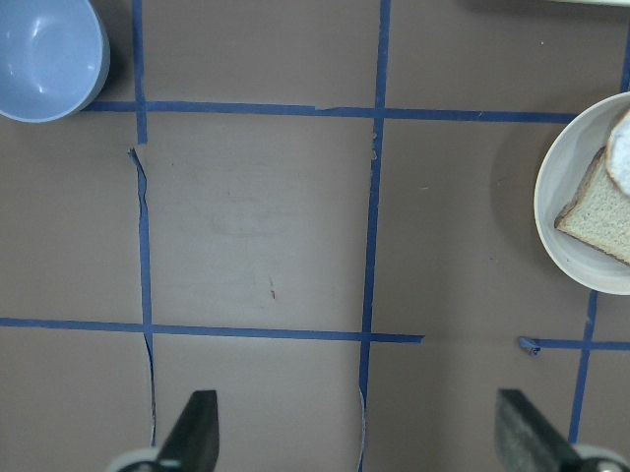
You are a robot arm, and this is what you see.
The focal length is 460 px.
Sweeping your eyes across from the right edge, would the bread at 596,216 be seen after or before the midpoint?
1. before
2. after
1

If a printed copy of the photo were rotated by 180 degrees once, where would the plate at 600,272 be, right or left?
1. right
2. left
2

